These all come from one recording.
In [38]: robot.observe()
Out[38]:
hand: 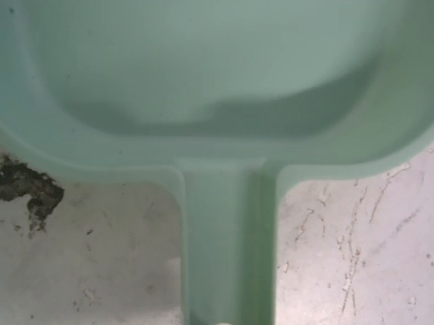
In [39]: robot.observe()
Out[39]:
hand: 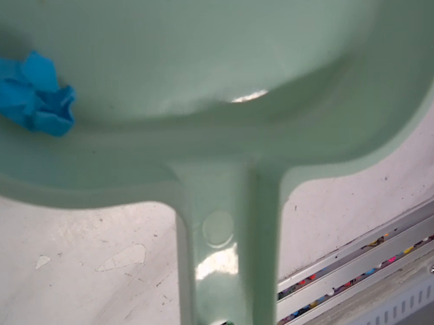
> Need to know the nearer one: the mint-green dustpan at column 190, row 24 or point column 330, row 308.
mint-green dustpan at column 190, row 24
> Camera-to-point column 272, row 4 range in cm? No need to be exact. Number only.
10
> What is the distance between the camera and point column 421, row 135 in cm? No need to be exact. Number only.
24
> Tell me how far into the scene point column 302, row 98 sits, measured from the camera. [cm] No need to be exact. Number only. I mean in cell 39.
11
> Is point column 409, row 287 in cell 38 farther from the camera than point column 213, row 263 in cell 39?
yes
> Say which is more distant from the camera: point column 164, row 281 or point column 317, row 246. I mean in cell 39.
point column 317, row 246
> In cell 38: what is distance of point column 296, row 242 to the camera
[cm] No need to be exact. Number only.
12
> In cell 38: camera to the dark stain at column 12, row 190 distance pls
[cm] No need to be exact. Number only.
10
